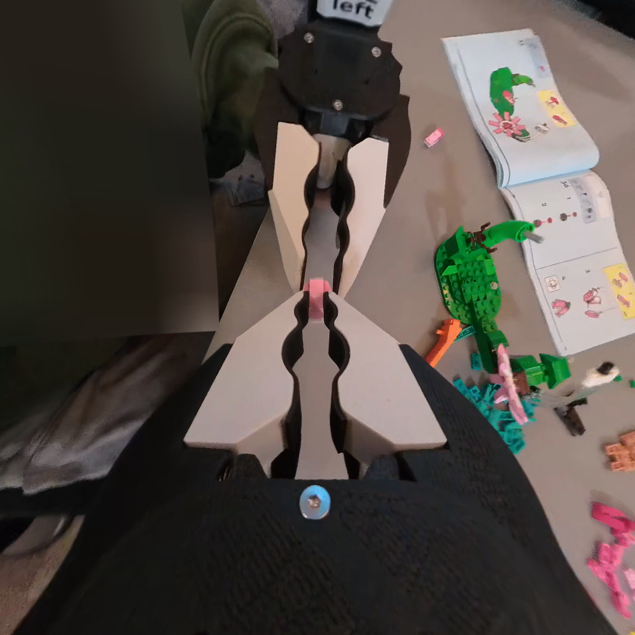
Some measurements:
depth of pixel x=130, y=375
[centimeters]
29.1 cm.
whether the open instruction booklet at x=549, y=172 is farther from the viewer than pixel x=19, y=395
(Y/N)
Y.
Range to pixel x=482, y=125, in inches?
11.8 in.
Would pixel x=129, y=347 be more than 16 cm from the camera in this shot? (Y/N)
Y.
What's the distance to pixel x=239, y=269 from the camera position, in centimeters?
35.7 cm.
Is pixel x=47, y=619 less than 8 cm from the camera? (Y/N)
Y.
